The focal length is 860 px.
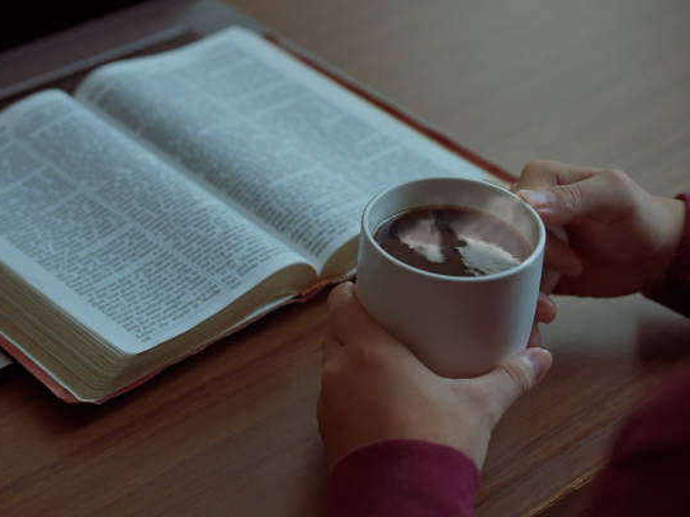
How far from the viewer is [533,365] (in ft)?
1.86

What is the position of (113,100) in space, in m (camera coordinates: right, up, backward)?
(-0.25, 0.17, -0.92)

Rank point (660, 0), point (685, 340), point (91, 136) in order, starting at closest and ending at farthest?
point (685, 340) < point (91, 136) < point (660, 0)

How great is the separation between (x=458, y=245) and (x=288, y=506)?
209 mm

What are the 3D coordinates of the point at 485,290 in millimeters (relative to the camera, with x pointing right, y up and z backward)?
(82, -19, -502)

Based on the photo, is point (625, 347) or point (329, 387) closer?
point (329, 387)

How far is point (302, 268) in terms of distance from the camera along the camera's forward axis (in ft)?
2.37

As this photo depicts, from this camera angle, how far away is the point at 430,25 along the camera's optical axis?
3.78ft

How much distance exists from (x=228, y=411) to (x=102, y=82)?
46 centimetres

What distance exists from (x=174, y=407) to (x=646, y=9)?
912 mm

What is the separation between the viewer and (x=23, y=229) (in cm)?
76

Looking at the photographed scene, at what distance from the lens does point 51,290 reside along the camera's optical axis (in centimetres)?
69

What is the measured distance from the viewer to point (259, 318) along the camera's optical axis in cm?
71

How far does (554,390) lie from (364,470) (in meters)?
0.21

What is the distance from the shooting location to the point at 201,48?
1.03 metres

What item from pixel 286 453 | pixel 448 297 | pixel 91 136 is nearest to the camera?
pixel 448 297

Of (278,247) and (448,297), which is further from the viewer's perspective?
(278,247)

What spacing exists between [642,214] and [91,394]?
456 mm

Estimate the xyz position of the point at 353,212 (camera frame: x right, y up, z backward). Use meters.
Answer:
(0.01, 0.04, -0.79)

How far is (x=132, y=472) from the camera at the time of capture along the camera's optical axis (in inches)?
23.4

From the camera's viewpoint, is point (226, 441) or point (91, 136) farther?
point (91, 136)

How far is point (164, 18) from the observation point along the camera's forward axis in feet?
3.63

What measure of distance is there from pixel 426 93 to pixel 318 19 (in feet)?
0.74
